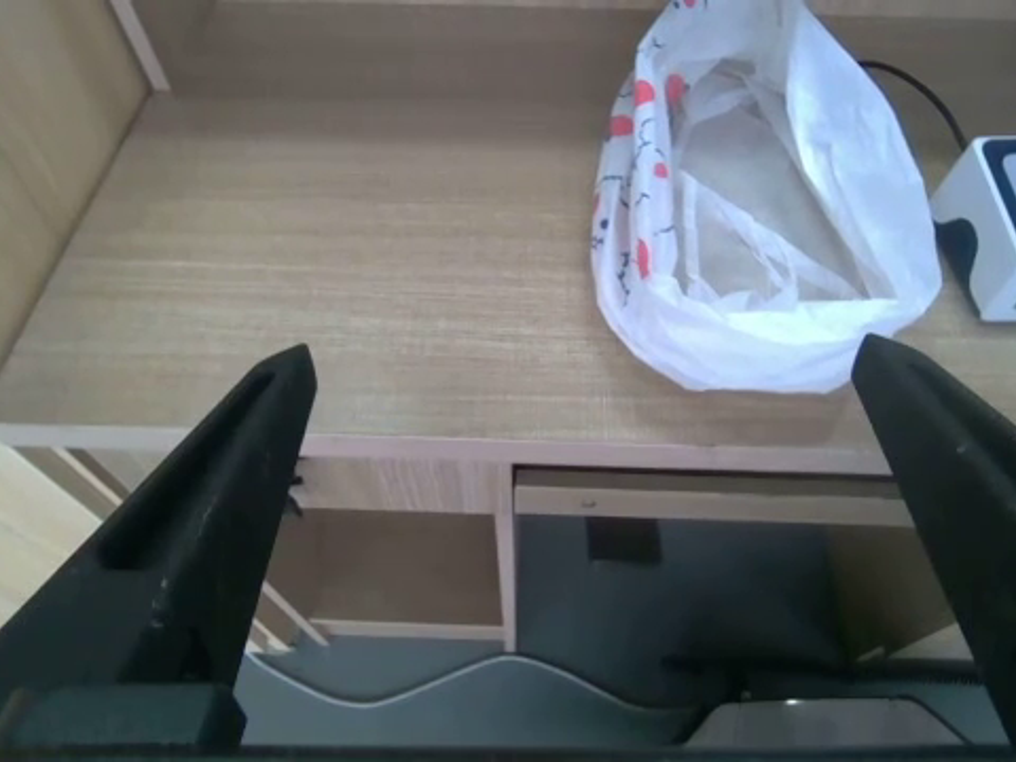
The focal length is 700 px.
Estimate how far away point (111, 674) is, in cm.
6.8
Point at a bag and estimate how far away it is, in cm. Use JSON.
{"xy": [758, 212], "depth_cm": 50.1}
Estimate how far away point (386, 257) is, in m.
0.48
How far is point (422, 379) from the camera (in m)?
0.42
